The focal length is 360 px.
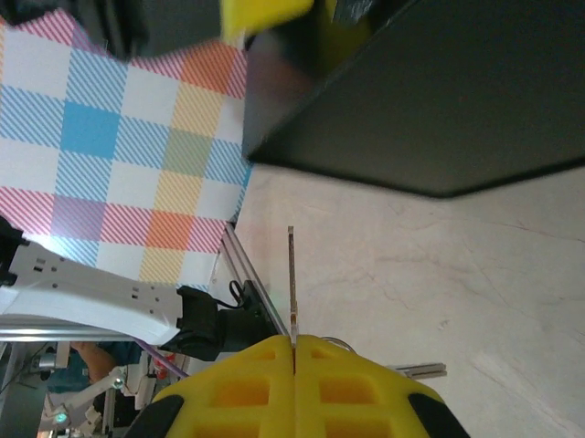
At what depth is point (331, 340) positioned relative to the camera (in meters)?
0.390

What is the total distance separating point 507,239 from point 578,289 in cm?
4.9

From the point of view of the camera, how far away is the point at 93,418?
3212 millimetres

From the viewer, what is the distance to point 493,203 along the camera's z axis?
249 millimetres

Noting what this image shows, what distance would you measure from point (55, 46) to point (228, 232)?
448mm

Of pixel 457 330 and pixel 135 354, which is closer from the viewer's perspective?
pixel 457 330

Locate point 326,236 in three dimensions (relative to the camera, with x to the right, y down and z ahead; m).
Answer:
(0.047, 0.020, 0.435)

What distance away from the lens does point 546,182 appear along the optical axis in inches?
8.65

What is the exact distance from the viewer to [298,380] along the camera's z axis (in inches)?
2.69

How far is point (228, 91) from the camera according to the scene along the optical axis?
701mm

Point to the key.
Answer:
[292,275]

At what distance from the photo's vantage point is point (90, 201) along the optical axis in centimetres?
69.2

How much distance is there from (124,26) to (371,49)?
0.104m

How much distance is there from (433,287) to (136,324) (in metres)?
0.340

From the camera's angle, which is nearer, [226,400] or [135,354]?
[226,400]

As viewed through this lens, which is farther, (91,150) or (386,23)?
(91,150)

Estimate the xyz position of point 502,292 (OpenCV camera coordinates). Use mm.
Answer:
(141, 48, 234)

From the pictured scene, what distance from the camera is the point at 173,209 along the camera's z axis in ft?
2.489
